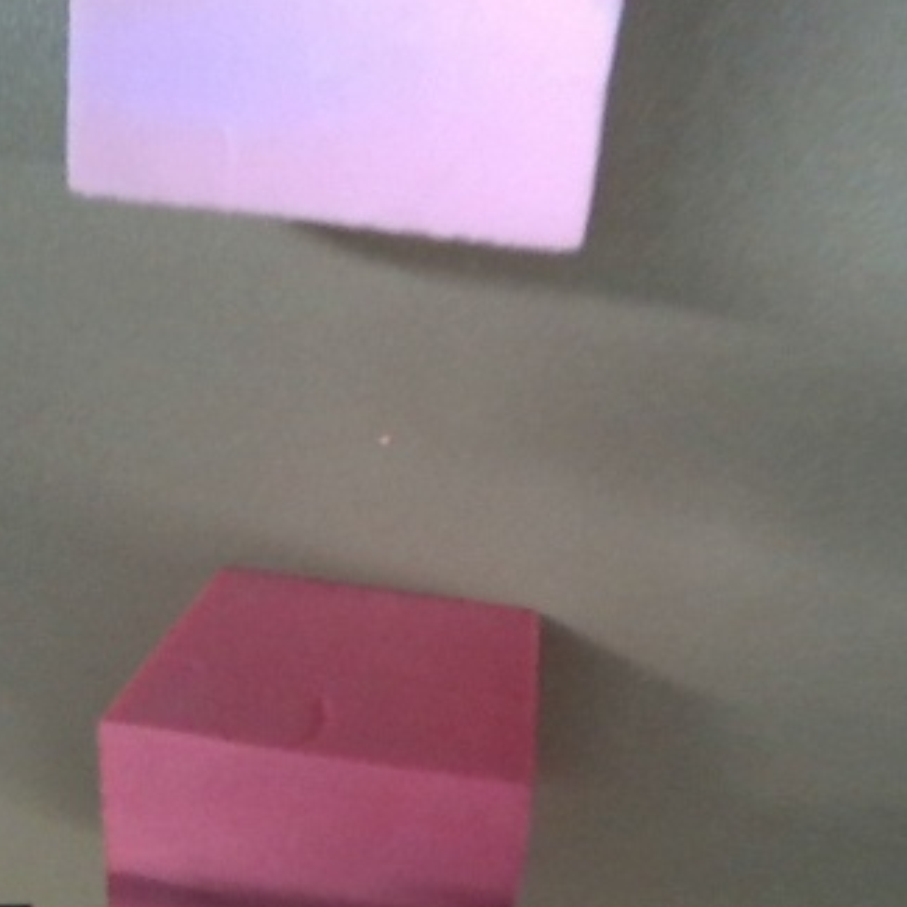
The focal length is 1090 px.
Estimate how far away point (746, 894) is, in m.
0.213
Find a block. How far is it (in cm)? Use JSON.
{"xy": [319, 749], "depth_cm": 14.7}
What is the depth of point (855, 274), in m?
0.171
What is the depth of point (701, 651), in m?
0.197
